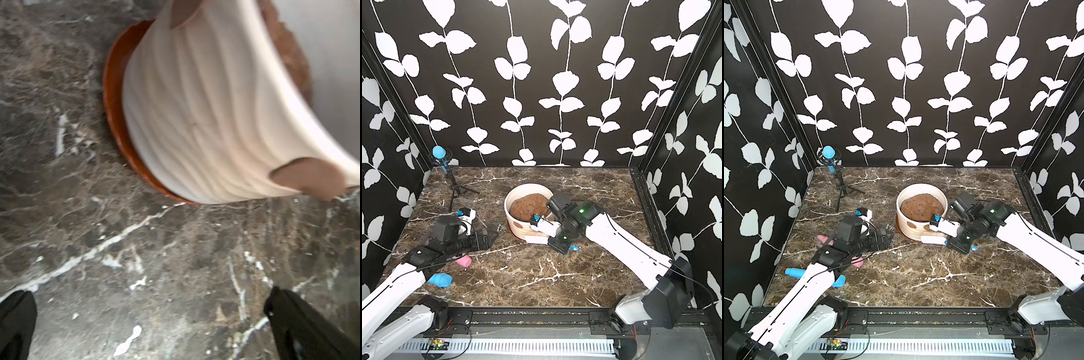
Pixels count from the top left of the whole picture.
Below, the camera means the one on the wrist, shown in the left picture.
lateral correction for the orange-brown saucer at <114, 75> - left
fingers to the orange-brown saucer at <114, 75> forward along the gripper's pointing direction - 8.1 inches
